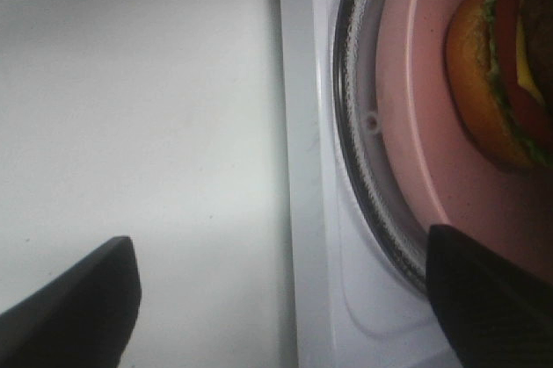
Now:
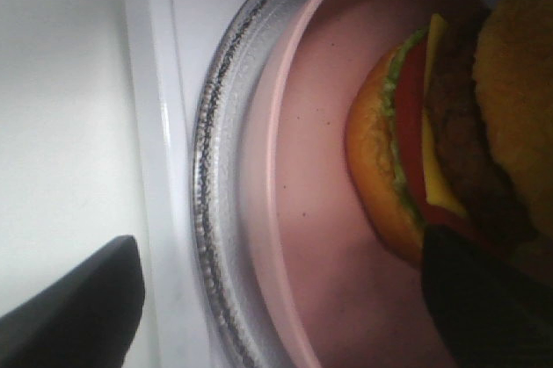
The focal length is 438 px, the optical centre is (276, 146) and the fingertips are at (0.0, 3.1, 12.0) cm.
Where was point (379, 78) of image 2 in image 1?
out of view
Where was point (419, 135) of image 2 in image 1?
[517, 34]
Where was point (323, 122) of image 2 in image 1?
[428, 29]
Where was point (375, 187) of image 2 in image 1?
[472, 78]
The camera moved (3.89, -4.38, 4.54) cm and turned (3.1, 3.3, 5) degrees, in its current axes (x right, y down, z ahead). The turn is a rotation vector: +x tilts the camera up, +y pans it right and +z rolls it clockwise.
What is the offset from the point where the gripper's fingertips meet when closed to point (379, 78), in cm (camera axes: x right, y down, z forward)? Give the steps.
Same point in image 1: out of view, so can't triangulate
Estimated depth ≈ 17.8 cm
Right of the camera = (x - centre x) · depth / focal length = (379 - 276) · 17.8 / 438 = 4.2 cm
Down from the camera = (y - centre y) · depth / focal length = (78 - 146) · 17.8 / 438 = -2.8 cm
From the fingertips = (right, down, depth) - fingertips = (4.2, -2.8, 17.8) - (0.0, 3.1, 12.0) = (4.2, -5.9, 5.8) cm
Between the fingers? no
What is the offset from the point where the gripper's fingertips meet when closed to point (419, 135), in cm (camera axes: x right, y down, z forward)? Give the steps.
Same point in image 1: (517, 34)
Lens distortion: small
Corrected for the turn = (517, 34) rotated by (-3.1, -3.3, -5) degrees = (473, 43)
Shift in y = 43 - 135 = -92 px
Pixels from centre = 43 - 146 = -103 px
Depth = (focal length · move down - pixels from centre · move ahead) / shift = (438 · (-4.38) - (-103) · 4.54) / (-92) = (-1918.44 - (-467.62)) / (-92) = -1450.82 / (-92) = 15.8 cm
Right of the camera = (x - centre x) · depth / focal length = (419 - 276) · 15.8 / 438 = 5.2 cm
Down from the camera = (y - centre y) · depth / focal length = (135 - 146) · 15.8 / 438 = -0.4 cm
From the fingertips = (right, down, depth) - fingertips = (5.2, -0.4, 15.8) - (0.0, 3.1, 12.0) = (5.2, -3.5, 3.8) cm
Between the fingers? no
